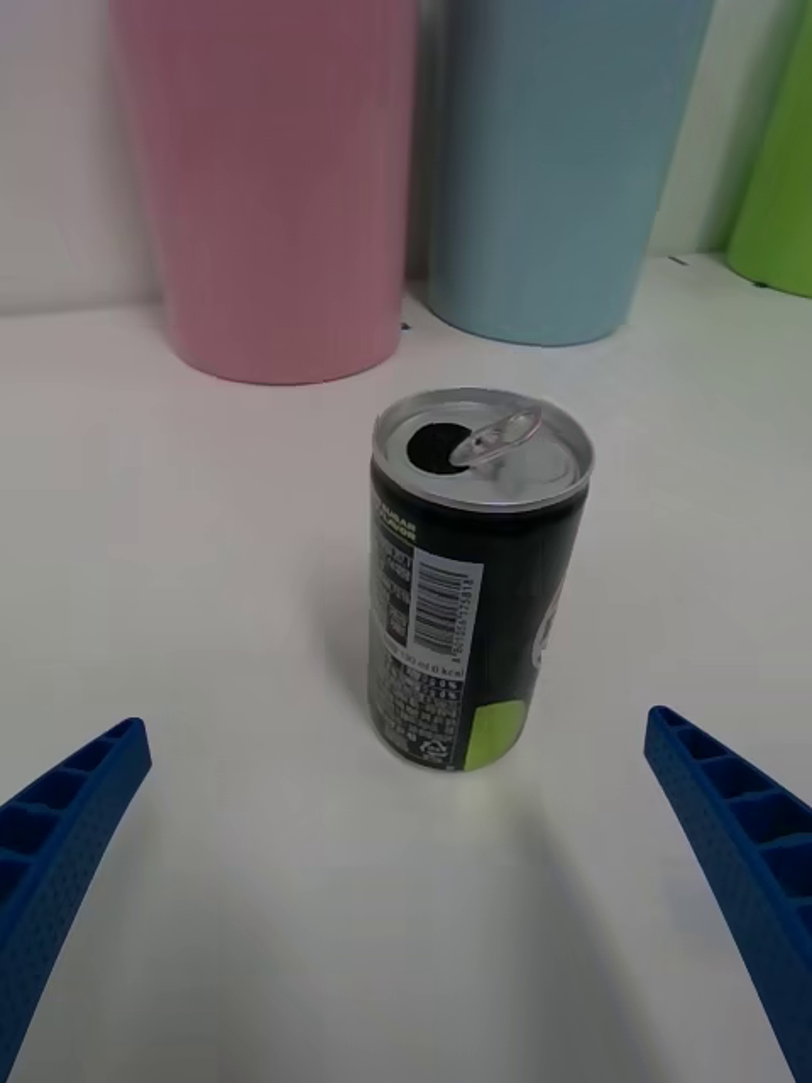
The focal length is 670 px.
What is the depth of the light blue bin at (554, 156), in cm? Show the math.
True size ≈ 14.2 cm
Edges: (436, 164), (665, 174)
Size in the image = √((665 - 436)² + (174 - 164)²) = 229 px
Depth = focal length · true size / size in the image = 670 · 14.2 / 229 = 41.5 cm
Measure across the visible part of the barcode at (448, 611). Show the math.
True size ≈ 1.3 cm
Edges: (416, 608), (466, 613)
Size in the image = √((466 - 416)² + (613 - 608)²) = 50 px
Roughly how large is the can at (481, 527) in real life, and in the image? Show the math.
True size ≈ 11.2 cm
Edges: (477, 767), (484, 390)
Size in the image = √((484 - 477)² + (767 - 390)²) = 377 px
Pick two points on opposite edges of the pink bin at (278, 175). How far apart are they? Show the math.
True size ≈ 14.0 cm
Edges: (146, 192), (406, 192)
Size in the image = 406 - 146 = 260 px
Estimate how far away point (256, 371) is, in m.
0.39
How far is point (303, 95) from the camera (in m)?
0.30
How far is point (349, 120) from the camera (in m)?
0.32
